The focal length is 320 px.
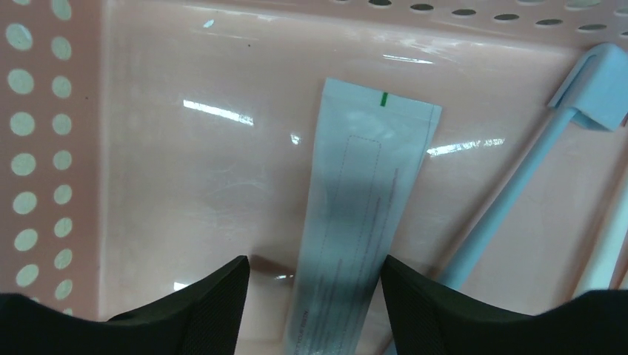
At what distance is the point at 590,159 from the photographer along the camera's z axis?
0.451 ft

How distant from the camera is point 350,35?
135 mm

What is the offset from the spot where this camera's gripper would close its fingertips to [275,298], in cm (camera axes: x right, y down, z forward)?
(-2.0, 2.2, 1.3)

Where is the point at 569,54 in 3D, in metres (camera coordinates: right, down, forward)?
(0.103, -0.052, 0.130)

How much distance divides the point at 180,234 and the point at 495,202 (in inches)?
5.74

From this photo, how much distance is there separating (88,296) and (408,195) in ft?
0.532

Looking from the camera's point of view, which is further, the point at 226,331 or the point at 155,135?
the point at 155,135

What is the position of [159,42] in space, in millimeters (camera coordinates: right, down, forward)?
(-71, -62, 141)

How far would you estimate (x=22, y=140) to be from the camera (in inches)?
4.56

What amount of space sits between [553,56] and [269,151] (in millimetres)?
126

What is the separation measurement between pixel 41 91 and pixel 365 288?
0.147 meters

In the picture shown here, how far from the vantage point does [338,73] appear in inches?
5.45

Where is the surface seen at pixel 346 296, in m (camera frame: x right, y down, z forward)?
(0.011, 0.047, 0.131)

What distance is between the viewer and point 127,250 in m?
0.160

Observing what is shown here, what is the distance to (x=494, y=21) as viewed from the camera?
116mm

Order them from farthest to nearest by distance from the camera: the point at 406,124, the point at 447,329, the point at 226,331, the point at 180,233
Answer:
the point at 180,233 → the point at 406,124 → the point at 226,331 → the point at 447,329

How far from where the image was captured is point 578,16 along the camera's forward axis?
105 millimetres

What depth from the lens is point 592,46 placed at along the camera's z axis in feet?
0.409

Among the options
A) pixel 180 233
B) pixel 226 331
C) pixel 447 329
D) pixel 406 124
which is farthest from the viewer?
pixel 180 233

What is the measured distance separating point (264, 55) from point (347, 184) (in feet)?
0.220

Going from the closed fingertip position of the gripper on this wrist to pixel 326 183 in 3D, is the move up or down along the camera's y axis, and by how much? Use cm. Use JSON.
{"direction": "up", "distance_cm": 3.5}

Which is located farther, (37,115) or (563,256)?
(563,256)

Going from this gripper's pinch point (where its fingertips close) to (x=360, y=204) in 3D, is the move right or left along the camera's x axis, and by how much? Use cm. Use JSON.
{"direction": "right", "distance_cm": 1.9}

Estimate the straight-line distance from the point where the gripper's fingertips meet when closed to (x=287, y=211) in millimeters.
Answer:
26

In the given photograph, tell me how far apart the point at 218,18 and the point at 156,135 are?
6.0 cm

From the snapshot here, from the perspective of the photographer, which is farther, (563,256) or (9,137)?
(563,256)

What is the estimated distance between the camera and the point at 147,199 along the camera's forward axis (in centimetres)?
15.5
